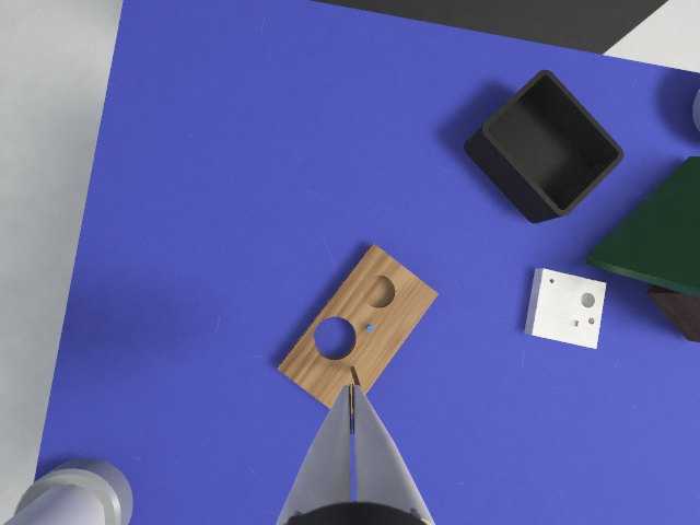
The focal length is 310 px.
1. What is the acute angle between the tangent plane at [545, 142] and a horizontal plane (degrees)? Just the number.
0
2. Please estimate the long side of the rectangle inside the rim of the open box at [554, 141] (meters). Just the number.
0.110
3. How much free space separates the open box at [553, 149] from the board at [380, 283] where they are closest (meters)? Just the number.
0.133
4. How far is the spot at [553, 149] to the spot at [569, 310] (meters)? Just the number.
0.177
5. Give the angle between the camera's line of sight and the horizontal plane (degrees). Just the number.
84
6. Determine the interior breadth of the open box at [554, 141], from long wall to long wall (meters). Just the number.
0.088
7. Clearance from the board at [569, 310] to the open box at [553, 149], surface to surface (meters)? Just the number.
0.050
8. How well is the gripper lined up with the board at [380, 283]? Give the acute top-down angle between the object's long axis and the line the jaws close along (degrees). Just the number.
51
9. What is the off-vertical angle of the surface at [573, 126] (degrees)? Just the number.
0
